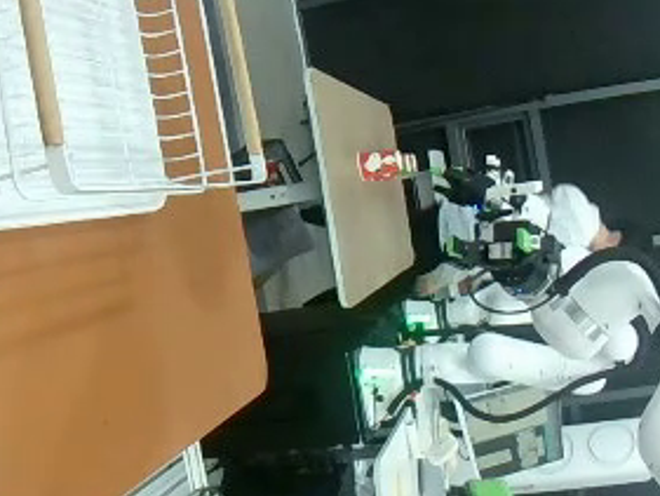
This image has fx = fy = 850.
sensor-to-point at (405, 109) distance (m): 4.95
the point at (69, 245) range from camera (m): 0.76
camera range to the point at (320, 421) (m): 2.17
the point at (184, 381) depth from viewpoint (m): 0.96
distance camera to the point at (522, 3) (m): 4.63
